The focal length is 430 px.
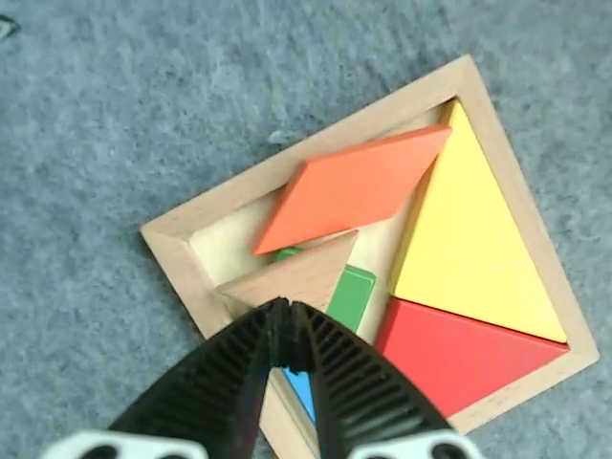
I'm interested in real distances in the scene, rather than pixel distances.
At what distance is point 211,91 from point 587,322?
0.16 m

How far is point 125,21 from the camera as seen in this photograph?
13.5 centimetres

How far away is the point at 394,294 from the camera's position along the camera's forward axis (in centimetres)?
14.7

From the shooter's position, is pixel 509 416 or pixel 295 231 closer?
pixel 295 231

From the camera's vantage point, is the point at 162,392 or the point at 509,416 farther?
the point at 509,416

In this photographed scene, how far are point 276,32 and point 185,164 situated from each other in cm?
5.3

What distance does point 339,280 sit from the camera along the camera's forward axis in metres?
0.14

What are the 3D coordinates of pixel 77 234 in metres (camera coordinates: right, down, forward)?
(-0.079, 0.002, 0.143)

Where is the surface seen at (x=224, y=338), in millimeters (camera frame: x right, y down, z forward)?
(-22, 26, 102)

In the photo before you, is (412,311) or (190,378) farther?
(412,311)

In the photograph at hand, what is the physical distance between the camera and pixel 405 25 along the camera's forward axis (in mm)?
144

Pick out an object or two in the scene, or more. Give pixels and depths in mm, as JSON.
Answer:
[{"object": "square wooden tray", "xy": [240, 189], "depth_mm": 137}]

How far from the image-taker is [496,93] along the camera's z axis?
15.1 centimetres

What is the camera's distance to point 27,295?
0.14m

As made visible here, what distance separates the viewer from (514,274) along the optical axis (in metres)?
0.15

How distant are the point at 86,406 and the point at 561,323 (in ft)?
0.56

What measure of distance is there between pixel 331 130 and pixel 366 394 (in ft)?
0.27

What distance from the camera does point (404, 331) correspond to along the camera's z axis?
0.15m
